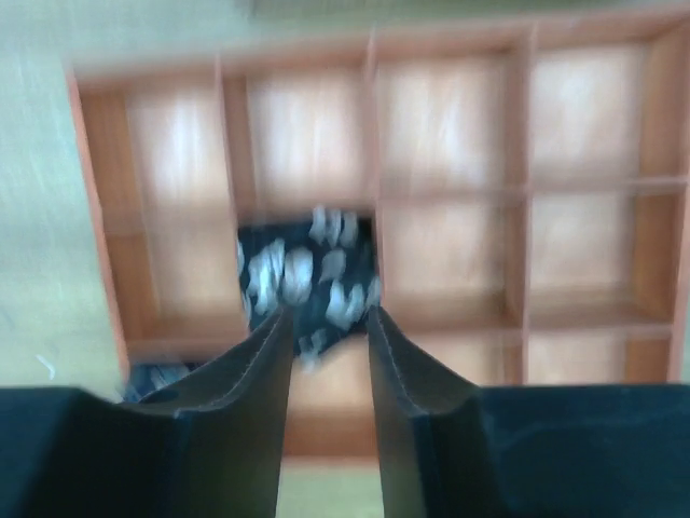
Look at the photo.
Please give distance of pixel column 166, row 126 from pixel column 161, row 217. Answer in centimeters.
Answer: 6.2 cm
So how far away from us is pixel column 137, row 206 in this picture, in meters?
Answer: 0.293 m
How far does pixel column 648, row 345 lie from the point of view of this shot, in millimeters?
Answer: 274 mm
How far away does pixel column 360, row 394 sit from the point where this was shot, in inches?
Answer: 12.4 in
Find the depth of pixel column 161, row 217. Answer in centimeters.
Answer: 29.9 cm
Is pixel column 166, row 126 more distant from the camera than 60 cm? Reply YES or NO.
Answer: NO
